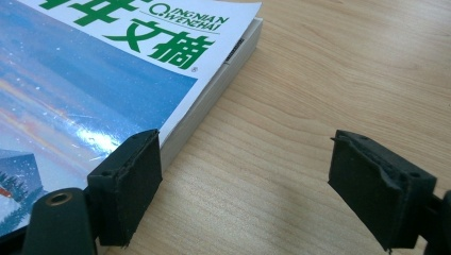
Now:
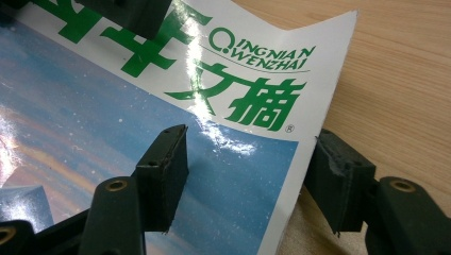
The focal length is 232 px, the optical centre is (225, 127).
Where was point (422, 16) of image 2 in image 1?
out of view
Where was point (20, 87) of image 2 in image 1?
out of view
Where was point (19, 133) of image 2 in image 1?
out of view
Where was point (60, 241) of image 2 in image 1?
on the gripper
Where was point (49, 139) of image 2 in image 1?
out of view
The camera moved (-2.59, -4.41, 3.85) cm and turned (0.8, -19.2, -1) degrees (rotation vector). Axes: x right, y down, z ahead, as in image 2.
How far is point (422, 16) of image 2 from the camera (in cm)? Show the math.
In image 1: out of view, so can't triangulate
Depth ≈ 15.8 cm
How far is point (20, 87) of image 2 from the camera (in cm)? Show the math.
In image 1: out of view, so can't triangulate
Depth ≈ 15.1 cm
